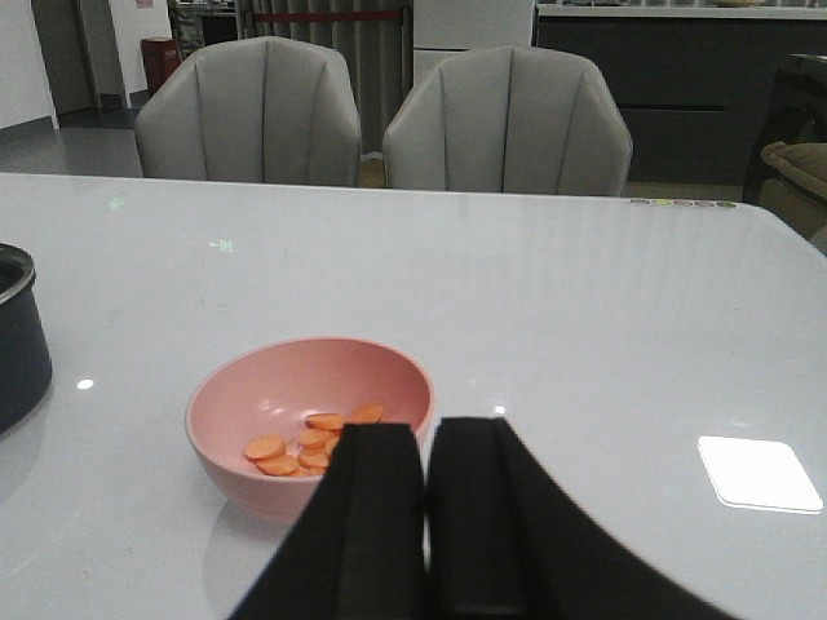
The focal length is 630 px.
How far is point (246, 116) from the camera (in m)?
1.293
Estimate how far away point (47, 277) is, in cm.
64.4
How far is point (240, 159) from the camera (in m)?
1.307
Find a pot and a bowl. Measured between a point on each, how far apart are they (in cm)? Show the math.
Pot: at (23, 354), depth ~ 41.8 cm
Bowl: at (262, 393), depth ~ 40.8 cm
Difference in the image plane ~ 16.0 cm
Depth difference = 41.8 - 40.8 = 1.0 cm
Distance = sqrt(difference in the image plane**2 + depth difference**2) = sqrt(16.0**2 + 1.0**2) = 16.0 cm
